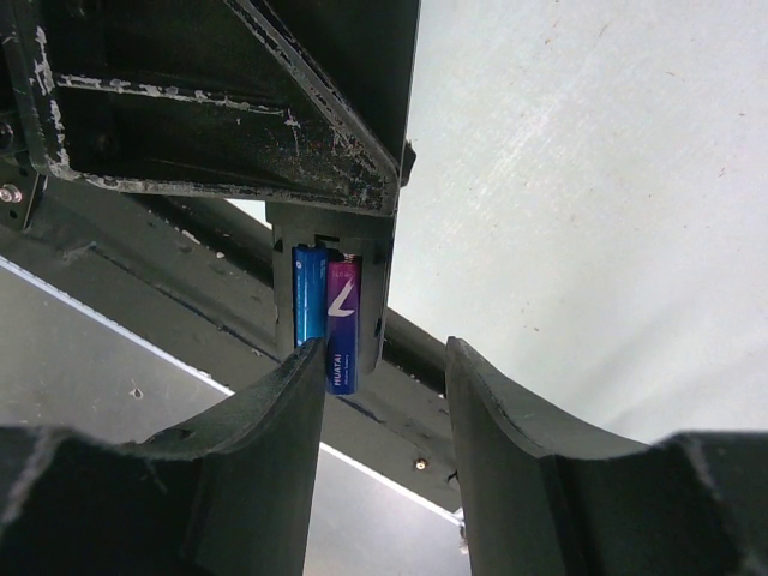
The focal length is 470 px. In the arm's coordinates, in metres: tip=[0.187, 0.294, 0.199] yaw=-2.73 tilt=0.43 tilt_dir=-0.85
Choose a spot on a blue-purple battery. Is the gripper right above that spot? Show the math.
Blue-purple battery: pixel (342, 273)
Going straight down, the gripper lands at: (388, 330)
Offset right in the picture ≈ -0.013 m
Offset up in the picture ≈ 0.022 m
Picture right, in the arm's axes = (cos(yaw), sin(yaw)) = (cos(-2.73), sin(-2.73)) = (-0.916, -0.400)
Picture up, in the arm's axes = (-sin(yaw), cos(yaw)) = (0.400, -0.916)
Move = offset right × picture right + offset up × picture up = -0.013 × (-0.916, -0.400) + 0.022 × (0.400, -0.916) = (0.021, -0.015) m
Goal = tip + move = (0.187, 0.294) + (0.021, -0.015) = (0.208, 0.279) m
Distance to move = √(0.021² + (-0.015)²) = 0.026 m
Lined up (within 0.02 m)? 0.026 ≥ 0.02, so no
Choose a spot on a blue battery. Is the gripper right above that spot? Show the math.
Blue battery: pixel (310, 261)
Going straight down, the gripper lands at: (388, 330)
Offset right in the picture ≈ -0.022 m
Offset up in the picture ≈ 0.026 m
Picture right, in the arm's axes = (cos(yaw), sin(yaw)) = (cos(-2.73), sin(-2.73)) = (-0.916, -0.400)
Picture up, in the arm's axes = (-sin(yaw), cos(yaw)) = (0.400, -0.916)
Move = offset right × picture right + offset up × picture up = -0.022 × (-0.916, -0.400) + 0.026 × (0.400, -0.916) = (0.031, -0.015) m
Goal = tip + move = (0.187, 0.294) + (0.031, -0.015) = (0.218, 0.279) m
Distance to move = √(0.031² + (-0.015)²) = 0.034 m
Lined up (within 0.02 m)? 0.034 ≥ 0.02, so no
